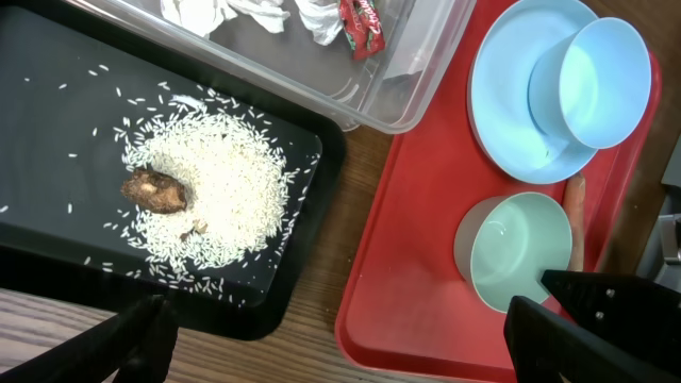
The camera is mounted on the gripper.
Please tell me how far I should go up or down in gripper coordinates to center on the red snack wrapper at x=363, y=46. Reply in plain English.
For the arm to point straight at the red snack wrapper at x=363, y=46, its up/down shift in the end effector's frame is 56 mm up.
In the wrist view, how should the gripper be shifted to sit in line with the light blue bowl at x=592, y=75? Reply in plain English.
To line the gripper up with the light blue bowl at x=592, y=75, it should move 267 mm to the right and 25 mm up.
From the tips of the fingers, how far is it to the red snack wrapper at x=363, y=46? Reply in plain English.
The straight-line distance between the gripper tips and the red snack wrapper at x=363, y=46 is 228 mm.
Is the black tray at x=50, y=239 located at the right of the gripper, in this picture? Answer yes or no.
no
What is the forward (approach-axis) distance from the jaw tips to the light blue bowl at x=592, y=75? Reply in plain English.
The approach-axis offset between the TCP and the light blue bowl at x=592, y=75 is 312 mm.
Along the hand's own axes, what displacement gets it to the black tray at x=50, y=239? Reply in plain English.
Using the gripper's own axes, the move from the fingertips to the black tray at x=50, y=239 is 217 mm to the left, 72 mm down and 143 mm forward.
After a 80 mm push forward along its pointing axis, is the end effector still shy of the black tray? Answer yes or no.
yes
